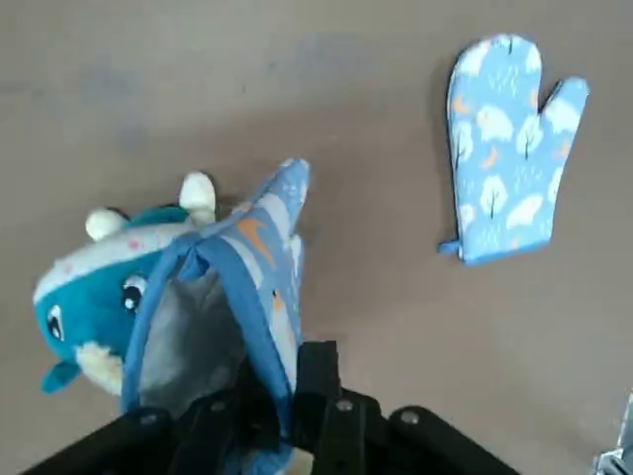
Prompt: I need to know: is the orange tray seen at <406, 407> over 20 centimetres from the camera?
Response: not visible

Prompt: Where in the image can you see the doll?
Response: <89, 298>

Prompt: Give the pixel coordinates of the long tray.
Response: can't see any long tray

